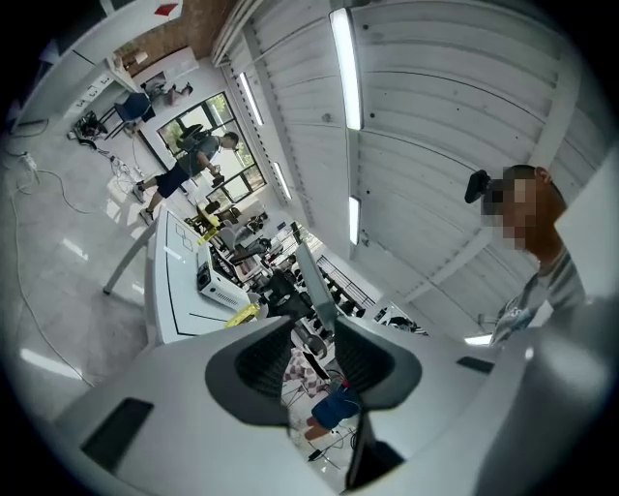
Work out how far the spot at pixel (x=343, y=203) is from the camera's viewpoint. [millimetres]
3121 millimetres.
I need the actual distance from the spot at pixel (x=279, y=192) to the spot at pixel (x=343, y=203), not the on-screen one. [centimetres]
309 centimetres.
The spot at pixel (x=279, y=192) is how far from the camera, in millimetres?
5257 millimetres.
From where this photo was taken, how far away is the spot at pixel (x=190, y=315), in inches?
14 inches.
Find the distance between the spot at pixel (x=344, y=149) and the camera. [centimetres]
206 centimetres.
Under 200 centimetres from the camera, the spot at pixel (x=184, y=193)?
No.
